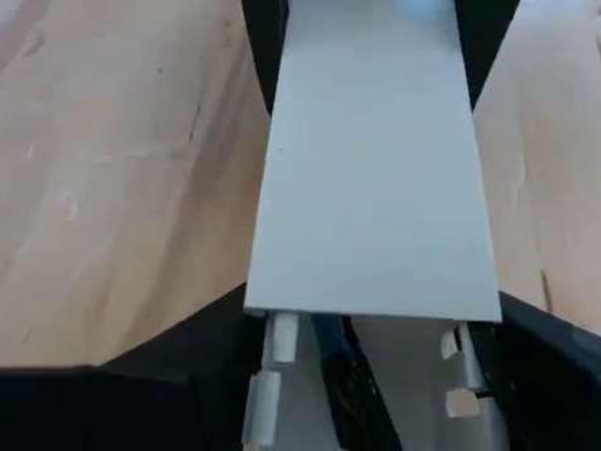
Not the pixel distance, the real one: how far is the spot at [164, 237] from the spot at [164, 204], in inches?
I get 0.5in.
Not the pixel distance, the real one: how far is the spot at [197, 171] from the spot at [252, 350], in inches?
I get 3.5in.
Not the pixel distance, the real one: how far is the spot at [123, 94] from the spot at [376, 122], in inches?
I get 4.8in.
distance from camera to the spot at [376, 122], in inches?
3.9in, roughly.
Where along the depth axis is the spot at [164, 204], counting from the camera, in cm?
14.8cm or so.
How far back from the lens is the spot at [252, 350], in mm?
Approximately 86mm.
